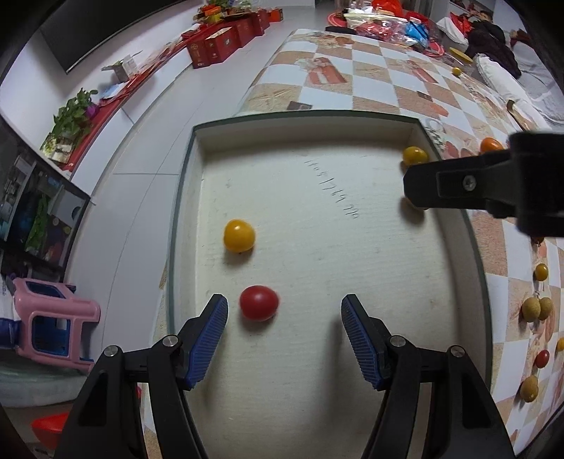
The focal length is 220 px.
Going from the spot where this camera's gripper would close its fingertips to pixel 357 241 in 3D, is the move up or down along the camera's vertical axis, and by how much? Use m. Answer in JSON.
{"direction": "up", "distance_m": 0.034}

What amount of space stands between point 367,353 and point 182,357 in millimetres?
73

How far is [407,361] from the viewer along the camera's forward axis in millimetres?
61

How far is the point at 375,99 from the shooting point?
0.703ft

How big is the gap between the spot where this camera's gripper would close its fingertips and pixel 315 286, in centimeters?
2.4

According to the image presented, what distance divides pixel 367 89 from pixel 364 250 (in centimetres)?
22.8

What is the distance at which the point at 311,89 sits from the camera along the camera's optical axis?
221mm

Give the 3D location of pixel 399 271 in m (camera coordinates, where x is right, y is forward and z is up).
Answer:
(0.083, 0.140, -0.022)

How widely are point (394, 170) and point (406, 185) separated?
103 millimetres

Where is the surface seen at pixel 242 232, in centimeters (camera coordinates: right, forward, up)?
(-2.7, 13.6, 0.5)

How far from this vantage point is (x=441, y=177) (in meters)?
0.064

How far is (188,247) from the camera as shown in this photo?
143 millimetres

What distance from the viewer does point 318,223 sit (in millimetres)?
154

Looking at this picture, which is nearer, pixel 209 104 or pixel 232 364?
pixel 232 364

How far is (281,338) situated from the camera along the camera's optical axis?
130mm

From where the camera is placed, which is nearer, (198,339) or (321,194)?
(198,339)

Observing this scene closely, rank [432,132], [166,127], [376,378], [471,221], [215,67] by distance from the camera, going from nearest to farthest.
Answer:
1. [376,378]
2. [471,221]
3. [432,132]
4. [166,127]
5. [215,67]

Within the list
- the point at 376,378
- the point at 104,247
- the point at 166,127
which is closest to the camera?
the point at 376,378

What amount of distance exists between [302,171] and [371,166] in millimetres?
61

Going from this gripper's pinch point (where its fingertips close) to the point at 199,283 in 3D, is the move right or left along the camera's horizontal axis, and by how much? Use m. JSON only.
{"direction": "left", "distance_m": 0.060}

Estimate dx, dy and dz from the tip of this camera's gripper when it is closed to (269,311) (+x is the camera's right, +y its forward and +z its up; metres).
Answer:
(-0.009, -0.008, -0.007)

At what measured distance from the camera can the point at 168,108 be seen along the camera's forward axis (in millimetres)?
1137

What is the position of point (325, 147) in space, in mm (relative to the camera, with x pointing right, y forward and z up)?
(37, 179, 83)

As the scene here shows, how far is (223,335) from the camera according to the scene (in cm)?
13.3

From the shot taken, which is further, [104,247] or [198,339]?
[104,247]

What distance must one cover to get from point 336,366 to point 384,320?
45 millimetres

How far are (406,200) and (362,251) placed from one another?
64mm
